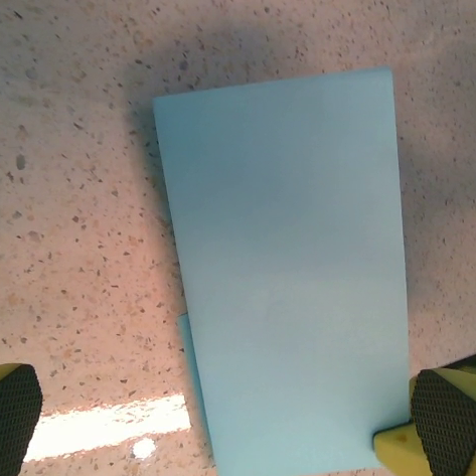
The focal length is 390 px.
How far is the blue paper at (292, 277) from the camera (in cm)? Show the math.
True size ≈ 9.7 cm
Edges: (185, 291), (403, 264)
Apparent size = √((403 − 185)² + (291 − 264)²) = 220 px
Depth = focal length × true size / apparent size = 390 × 9.7 / 220 = 17.2 cm
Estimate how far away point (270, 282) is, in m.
0.169
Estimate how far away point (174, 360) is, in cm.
19.1
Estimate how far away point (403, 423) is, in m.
0.192
